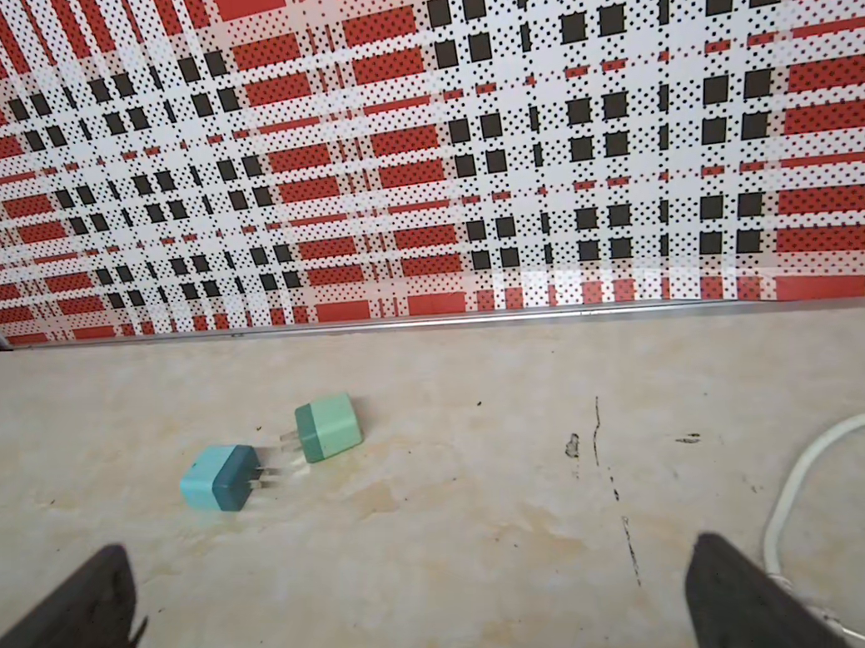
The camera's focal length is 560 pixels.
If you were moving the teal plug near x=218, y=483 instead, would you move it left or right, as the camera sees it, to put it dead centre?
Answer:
right
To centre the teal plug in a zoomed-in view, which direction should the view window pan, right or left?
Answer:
left
